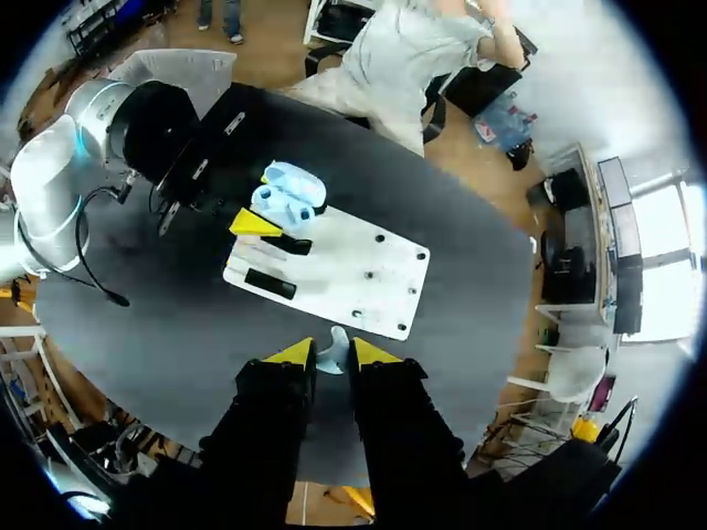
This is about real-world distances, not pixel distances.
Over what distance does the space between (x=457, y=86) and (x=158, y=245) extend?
2.253m

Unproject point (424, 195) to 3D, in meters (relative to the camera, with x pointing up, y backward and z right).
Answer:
(0.116, -0.408, 0.156)

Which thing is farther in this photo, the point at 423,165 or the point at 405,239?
the point at 423,165

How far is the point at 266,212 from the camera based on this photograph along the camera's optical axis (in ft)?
0.539

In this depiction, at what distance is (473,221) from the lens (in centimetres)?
43.5

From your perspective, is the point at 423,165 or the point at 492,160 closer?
the point at 423,165

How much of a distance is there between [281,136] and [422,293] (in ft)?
1.182

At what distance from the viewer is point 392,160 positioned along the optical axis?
1.313ft

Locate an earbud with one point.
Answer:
(334, 349)

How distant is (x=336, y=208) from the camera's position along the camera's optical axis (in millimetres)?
359

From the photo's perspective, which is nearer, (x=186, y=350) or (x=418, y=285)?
(x=186, y=350)

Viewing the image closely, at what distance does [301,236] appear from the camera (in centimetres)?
33.1

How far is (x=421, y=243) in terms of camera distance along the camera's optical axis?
0.391 m

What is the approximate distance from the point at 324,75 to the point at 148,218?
755 millimetres

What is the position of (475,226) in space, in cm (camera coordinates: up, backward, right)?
(6.5, -43.4, 28.5)

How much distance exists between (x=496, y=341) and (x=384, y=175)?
435 mm

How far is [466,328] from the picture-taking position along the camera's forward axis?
0.397 m

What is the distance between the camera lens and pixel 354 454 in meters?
0.310
